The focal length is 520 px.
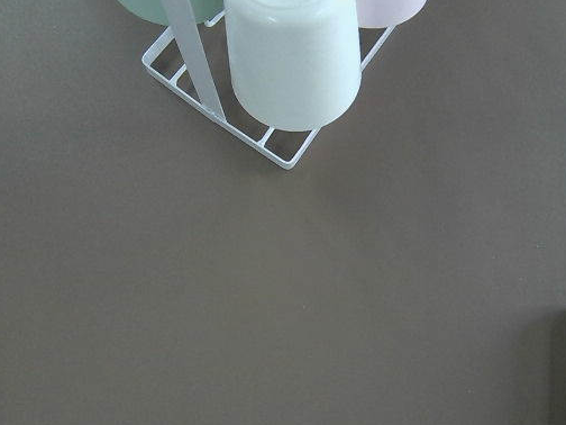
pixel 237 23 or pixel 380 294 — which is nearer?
pixel 237 23

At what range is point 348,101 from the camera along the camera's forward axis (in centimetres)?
29.1

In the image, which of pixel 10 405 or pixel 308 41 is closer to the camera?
pixel 308 41

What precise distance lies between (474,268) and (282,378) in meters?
0.156

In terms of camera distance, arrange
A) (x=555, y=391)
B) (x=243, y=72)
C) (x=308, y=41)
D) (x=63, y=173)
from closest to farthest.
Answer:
(x=308, y=41) → (x=243, y=72) → (x=555, y=391) → (x=63, y=173)

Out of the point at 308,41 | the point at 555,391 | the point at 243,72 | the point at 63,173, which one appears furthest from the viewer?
the point at 63,173

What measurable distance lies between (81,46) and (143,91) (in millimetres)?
59

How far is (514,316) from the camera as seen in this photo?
1.171ft

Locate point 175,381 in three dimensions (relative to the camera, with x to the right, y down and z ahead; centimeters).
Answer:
(-7.2, 11.4, 35.1)

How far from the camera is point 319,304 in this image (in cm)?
36.1

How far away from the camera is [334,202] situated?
37.6cm

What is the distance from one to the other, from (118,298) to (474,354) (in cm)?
24.9

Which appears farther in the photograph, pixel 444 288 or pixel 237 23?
pixel 444 288

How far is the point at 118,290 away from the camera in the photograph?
0.365 meters

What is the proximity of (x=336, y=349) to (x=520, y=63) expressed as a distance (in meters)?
0.257

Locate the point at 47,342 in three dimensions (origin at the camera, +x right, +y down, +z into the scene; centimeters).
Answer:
(-15.9, 8.8, 35.8)

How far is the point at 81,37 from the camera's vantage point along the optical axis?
40.5 centimetres

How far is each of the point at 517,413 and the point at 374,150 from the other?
209 millimetres

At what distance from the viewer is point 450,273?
0.364 meters

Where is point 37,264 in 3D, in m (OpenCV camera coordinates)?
(-0.169, 0.036, 0.370)

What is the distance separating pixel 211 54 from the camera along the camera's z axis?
40.1 cm

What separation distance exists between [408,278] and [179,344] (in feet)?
0.541

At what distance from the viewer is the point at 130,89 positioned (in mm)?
395
